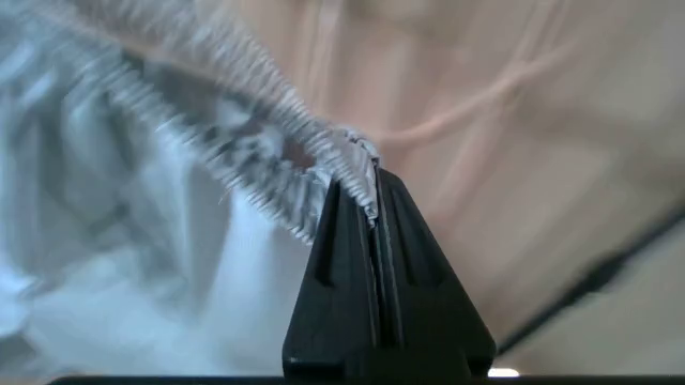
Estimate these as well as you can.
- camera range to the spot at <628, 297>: 79.3cm.
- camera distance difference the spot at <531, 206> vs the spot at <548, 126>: 11.7cm.
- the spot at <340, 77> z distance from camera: 77.6cm.
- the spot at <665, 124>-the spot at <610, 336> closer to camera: The spot at <665, 124>.
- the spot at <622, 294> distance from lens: 79.4cm.
